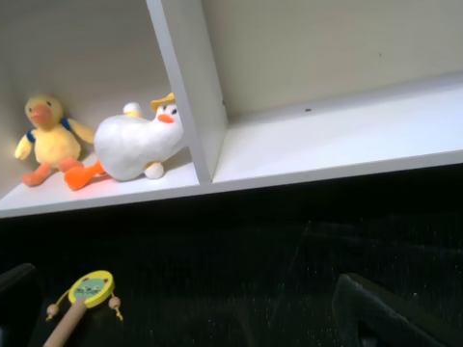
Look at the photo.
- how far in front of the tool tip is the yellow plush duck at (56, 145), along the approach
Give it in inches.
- The yellow plush duck at (56, 145) is 10.7 inches ahead.
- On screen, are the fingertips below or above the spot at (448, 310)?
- In the image, the fingertips are above the spot at (448, 310).
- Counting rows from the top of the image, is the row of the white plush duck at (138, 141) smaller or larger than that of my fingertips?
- The row number is smaller for the white plush duck at (138, 141).
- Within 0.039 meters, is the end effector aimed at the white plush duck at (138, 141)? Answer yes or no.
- No
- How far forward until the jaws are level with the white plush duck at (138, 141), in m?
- Looks like 0.205 meters.
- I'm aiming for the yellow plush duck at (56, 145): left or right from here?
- I'd say left.
